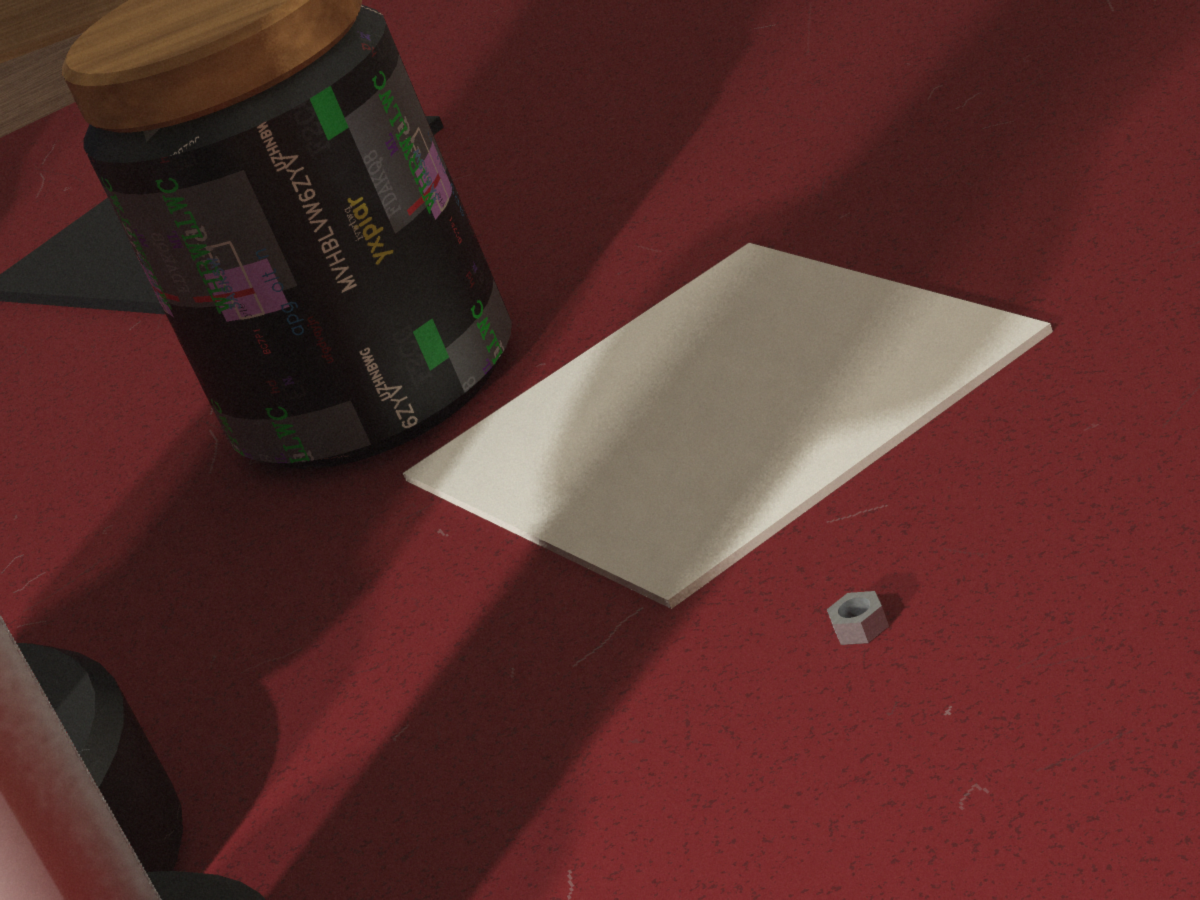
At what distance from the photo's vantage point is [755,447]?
54.3cm

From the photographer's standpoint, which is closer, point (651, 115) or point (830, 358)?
point (830, 358)

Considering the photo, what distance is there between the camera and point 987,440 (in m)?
0.517

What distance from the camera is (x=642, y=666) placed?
49.1 centimetres

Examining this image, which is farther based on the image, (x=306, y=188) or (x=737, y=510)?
(x=306, y=188)

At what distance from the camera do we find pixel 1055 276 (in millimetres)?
566

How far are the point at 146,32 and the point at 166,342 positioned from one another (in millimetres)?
150

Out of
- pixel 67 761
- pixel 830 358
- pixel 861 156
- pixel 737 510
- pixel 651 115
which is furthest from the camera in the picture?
pixel 651 115

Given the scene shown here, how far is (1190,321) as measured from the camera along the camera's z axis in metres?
0.529

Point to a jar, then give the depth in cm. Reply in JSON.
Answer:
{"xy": [291, 219], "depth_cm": 57.4}

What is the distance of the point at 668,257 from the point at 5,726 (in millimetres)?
313

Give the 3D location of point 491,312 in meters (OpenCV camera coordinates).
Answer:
(-0.026, -0.033, 0.616)

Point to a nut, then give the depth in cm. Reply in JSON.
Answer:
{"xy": [858, 618], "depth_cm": 47.0}

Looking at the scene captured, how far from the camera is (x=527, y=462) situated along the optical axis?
57.4 cm

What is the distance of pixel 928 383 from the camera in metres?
0.541

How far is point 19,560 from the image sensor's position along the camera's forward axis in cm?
62.9

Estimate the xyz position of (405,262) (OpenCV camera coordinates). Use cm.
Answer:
(-4.5, -4.4, 59.0)

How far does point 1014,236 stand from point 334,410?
164 millimetres

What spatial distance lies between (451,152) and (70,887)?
0.422 meters
